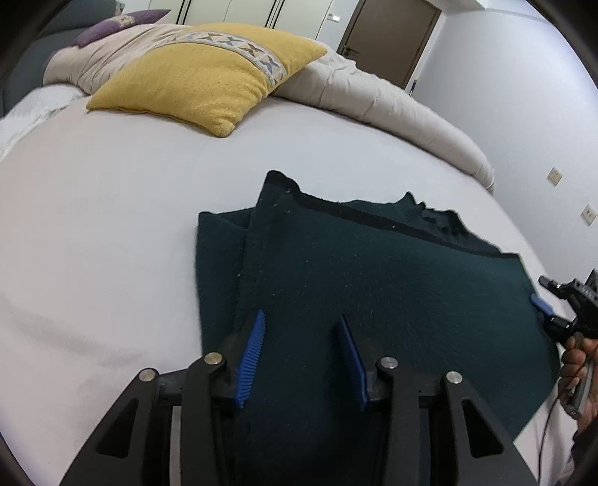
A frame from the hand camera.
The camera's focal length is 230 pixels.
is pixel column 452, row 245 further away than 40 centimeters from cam nope
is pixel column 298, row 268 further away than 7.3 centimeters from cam yep
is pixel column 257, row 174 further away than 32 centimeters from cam nope
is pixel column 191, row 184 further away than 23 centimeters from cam nope
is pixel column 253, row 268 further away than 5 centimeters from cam yep
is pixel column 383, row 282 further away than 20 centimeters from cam nope
